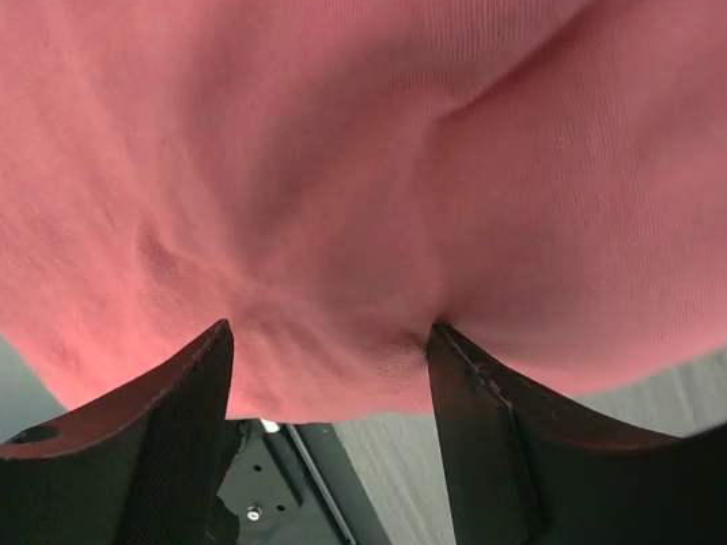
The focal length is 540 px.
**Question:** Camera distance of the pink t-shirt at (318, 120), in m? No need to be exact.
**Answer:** I'd say 0.13 meters.

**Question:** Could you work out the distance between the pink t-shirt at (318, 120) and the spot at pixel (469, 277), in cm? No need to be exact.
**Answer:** They're about 6 centimeters apart.

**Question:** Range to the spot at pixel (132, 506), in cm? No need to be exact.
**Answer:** Maybe 7 centimeters.

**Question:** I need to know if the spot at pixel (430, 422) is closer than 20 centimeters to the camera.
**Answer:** No.

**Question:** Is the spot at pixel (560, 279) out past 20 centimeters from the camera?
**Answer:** No.

